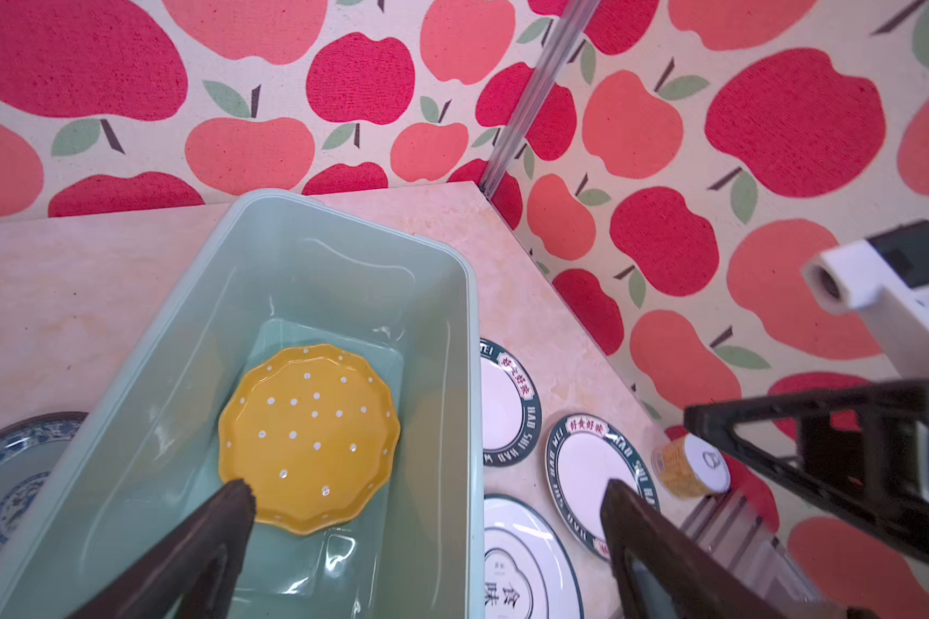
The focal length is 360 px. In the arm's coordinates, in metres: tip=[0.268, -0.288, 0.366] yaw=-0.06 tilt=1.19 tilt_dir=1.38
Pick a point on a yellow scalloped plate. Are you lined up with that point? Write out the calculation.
Yellow scalloped plate: at (309, 427)
Spot straight below the gripper: (314, 585)
Error right in the image ≈ -0.031 m
Error up in the image ≈ 0.134 m
Image right, in the arm's axes = (cos(yaw), sin(yaw)) = (cos(-0.06), sin(-0.06)) = (0.998, -0.060)
Image up, in the arm's axes = (-sin(yaw), cos(yaw)) = (0.060, 0.998)
Move = error right * image right + error up * image up = -0.031 * (0.998, -0.060) + 0.134 * (0.060, 0.998) = (-0.023, 0.136) m
New position = tip + move = (0.268, -0.288) + (-0.023, 0.136) = (0.245, -0.152) m
Distance to move = sqrt((-0.023)^2 + 0.136^2) = 0.138 m
Lined up (within 0.02 m)? 0.138 >= 0.02, so no
